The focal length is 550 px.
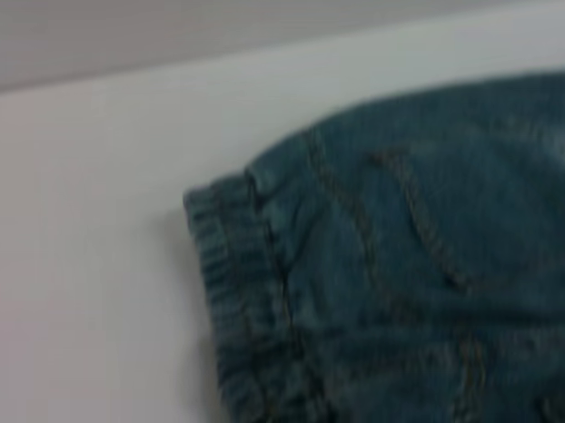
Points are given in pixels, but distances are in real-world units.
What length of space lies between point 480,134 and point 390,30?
14.3cm

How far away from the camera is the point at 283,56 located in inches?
16.82

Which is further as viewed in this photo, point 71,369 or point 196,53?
point 196,53

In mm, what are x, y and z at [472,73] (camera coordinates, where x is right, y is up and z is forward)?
(139, 101, 411)

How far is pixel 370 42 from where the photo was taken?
443mm

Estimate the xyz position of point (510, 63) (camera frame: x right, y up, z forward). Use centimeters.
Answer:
(17.0, 11.1, 42.2)

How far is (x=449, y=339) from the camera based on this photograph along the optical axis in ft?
0.876

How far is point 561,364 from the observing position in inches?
10.33

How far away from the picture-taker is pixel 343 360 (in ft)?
0.845

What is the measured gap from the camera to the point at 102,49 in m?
0.387

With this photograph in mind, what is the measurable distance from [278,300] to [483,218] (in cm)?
13.1

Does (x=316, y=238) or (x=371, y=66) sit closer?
(x=316, y=238)

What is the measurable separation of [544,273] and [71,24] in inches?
12.84

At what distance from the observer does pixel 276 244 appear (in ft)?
0.950

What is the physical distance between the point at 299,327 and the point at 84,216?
139 millimetres

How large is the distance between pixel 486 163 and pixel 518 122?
44 millimetres

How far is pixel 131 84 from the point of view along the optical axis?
39.4cm

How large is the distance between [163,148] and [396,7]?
0.725 ft

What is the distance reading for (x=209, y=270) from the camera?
278mm

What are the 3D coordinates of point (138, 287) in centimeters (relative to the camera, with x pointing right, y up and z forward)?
(-7.4, -3.9, 28.4)

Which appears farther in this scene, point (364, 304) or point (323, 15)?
point (323, 15)
